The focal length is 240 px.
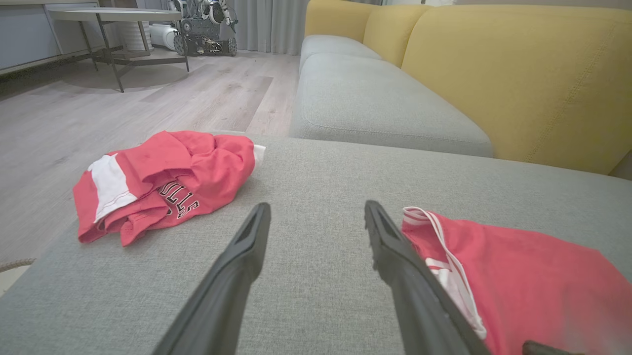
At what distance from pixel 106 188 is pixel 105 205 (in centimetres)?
3.6

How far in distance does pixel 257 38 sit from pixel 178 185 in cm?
373.7

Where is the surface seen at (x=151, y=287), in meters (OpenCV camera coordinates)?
(-0.139, 0.084, 0.198)

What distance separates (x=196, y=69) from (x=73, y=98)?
42.14 inches

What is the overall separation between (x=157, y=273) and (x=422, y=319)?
22.7cm

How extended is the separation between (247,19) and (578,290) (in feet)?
12.985

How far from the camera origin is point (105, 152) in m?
0.998

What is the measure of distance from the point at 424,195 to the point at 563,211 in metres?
0.201

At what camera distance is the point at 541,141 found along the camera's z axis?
0.591 meters

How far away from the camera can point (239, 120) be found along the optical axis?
139.4 centimetres

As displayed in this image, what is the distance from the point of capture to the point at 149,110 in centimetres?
137.6

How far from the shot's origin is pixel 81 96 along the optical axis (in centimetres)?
145.4

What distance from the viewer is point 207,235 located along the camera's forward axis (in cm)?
24.3

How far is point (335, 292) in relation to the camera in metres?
0.206

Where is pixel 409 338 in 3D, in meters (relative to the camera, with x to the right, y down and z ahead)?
(0.025, 0.041, 0.064)

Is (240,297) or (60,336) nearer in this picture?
(240,297)

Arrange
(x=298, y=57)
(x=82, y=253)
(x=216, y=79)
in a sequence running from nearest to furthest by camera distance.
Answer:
(x=82, y=253) → (x=216, y=79) → (x=298, y=57)

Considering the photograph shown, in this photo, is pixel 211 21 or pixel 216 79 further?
pixel 211 21

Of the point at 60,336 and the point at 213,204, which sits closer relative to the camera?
the point at 60,336

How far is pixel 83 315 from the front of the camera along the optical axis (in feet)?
0.583

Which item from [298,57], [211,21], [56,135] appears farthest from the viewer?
[298,57]

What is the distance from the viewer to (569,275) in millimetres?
202

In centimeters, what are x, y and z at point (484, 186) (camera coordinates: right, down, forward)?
(25.1, -0.2, 35.4)
